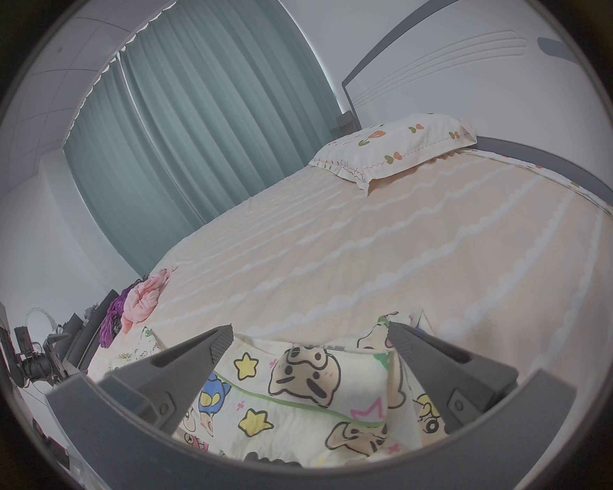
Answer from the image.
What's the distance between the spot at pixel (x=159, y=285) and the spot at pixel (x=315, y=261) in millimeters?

I'd say 674 mm.

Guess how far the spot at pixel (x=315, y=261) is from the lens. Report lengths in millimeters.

243 mm from the camera.

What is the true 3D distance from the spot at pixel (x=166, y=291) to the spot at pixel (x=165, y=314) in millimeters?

Around 193 mm.

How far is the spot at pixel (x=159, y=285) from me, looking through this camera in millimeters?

Maybe 513 mm.

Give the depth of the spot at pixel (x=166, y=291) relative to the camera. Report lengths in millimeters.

I'd estimate 472 mm.

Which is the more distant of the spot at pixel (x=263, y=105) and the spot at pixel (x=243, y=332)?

The spot at pixel (x=263, y=105) is further away.

